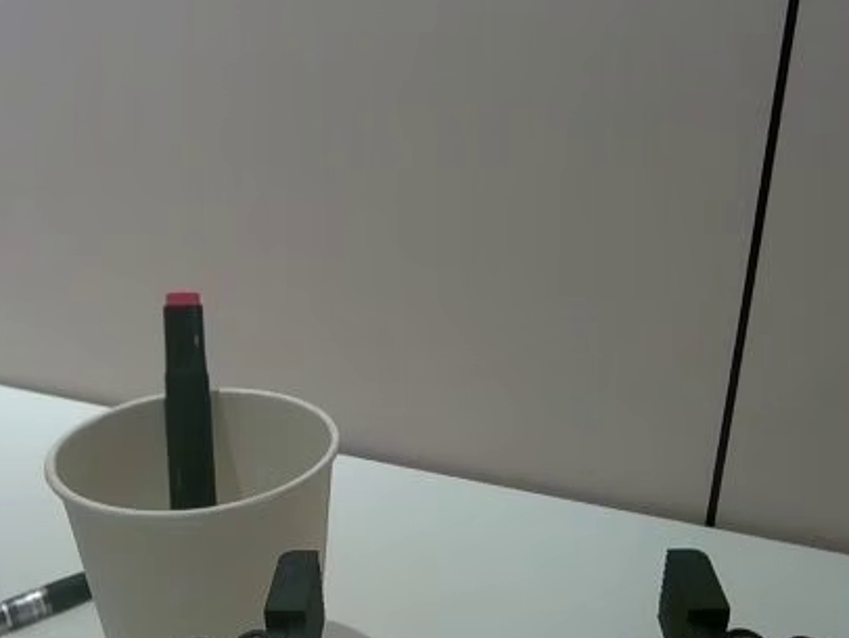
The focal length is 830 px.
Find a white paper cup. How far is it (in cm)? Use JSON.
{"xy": [174, 574], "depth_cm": 22.4}
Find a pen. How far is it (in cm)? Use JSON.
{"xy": [189, 417], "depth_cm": 27.8}
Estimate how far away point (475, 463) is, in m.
0.48
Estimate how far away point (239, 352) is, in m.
0.51
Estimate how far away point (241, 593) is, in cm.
23.4
